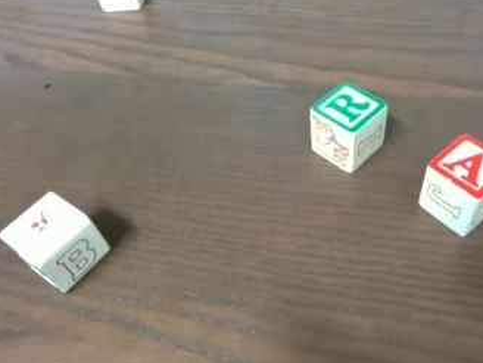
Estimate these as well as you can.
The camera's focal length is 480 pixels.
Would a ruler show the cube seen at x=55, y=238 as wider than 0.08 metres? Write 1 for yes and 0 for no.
0

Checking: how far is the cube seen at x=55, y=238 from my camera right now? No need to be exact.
The cube seen at x=55, y=238 sits about 8 inches away.

